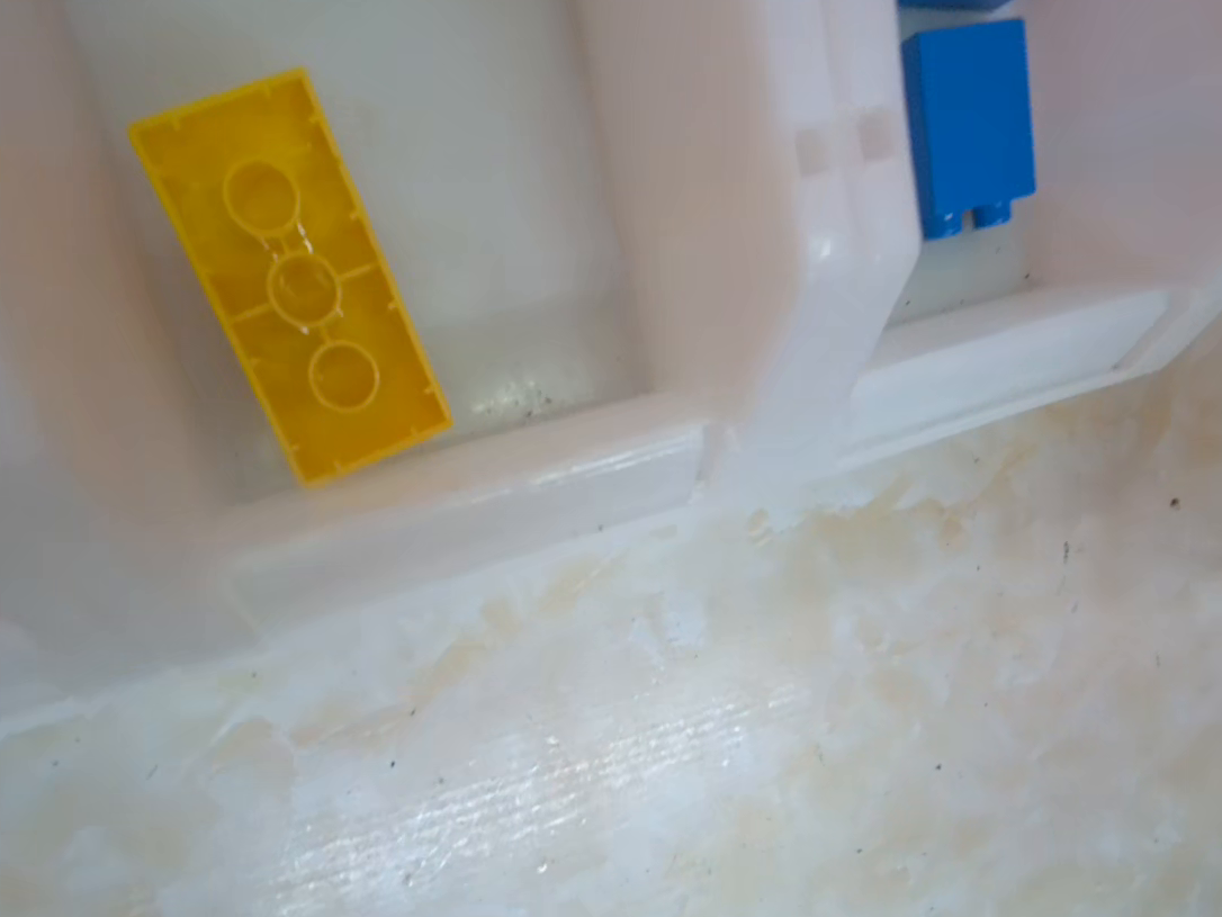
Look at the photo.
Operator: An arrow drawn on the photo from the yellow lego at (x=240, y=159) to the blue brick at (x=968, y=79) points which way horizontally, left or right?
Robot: right
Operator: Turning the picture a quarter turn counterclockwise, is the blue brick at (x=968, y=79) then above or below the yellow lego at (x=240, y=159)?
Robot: above
